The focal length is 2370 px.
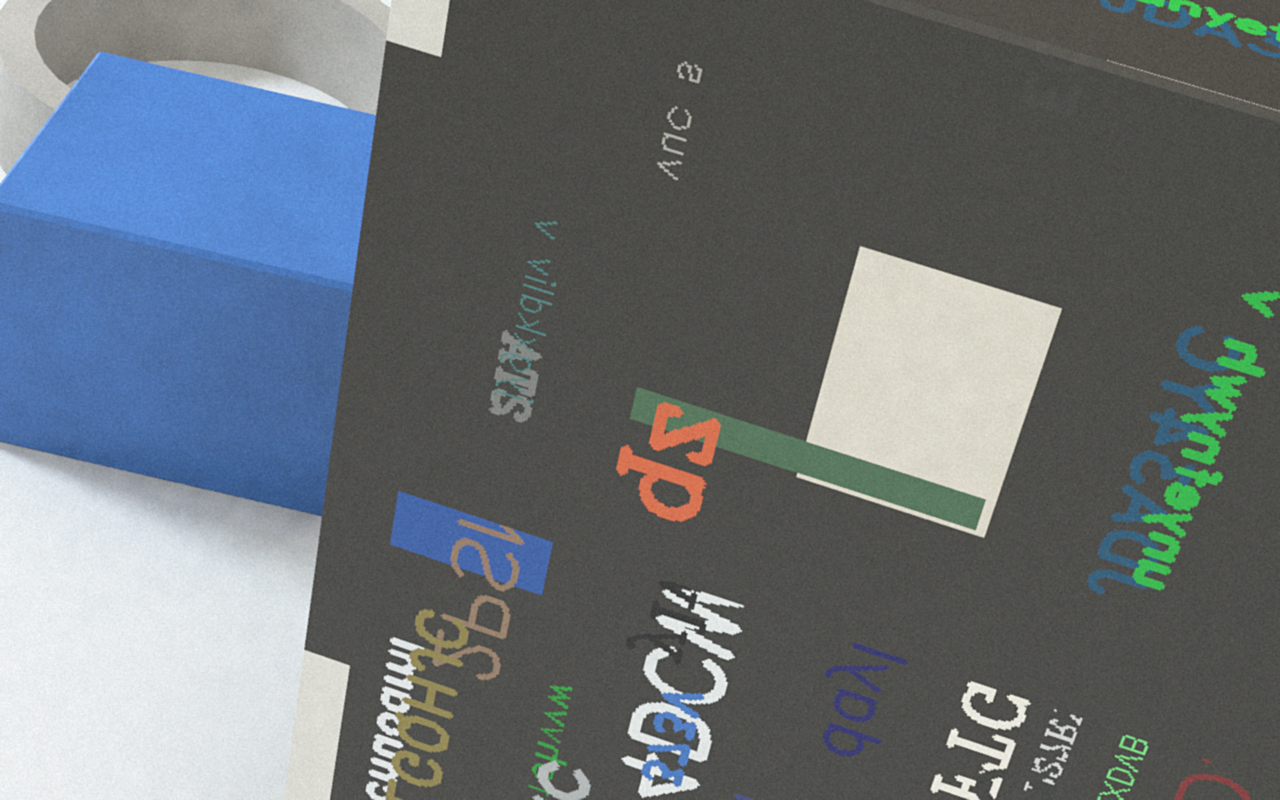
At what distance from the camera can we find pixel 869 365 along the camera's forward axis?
255mm

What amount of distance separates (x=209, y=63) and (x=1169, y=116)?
13.77 inches

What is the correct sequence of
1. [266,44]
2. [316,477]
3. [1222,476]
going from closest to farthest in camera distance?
[1222,476] → [316,477] → [266,44]

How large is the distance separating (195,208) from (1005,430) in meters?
0.188

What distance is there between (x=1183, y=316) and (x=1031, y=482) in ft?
0.087

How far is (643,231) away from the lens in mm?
255

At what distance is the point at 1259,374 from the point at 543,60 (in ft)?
0.264

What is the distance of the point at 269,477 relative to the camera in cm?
41.3

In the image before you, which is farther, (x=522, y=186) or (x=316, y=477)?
(x=316, y=477)

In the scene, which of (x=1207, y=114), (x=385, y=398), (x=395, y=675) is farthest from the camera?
(x=395, y=675)

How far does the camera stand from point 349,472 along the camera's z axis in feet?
0.929

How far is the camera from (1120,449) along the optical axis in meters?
0.252

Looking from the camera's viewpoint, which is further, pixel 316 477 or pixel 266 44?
pixel 266 44

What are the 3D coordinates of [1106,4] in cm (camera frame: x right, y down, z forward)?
(4.8, -4.0, 24.2)

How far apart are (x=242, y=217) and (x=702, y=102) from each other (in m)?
0.172

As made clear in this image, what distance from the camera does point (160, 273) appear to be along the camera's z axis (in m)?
0.393

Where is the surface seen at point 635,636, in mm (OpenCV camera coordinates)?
(-1, 28, 284)

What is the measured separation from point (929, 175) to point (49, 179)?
20.4 centimetres

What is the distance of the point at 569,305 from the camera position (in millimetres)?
262

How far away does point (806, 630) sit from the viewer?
0.276 meters

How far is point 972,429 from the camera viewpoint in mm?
256

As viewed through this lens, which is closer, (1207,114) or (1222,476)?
(1207,114)

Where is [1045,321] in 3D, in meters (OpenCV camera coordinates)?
(0.042, -0.008, 0.246)
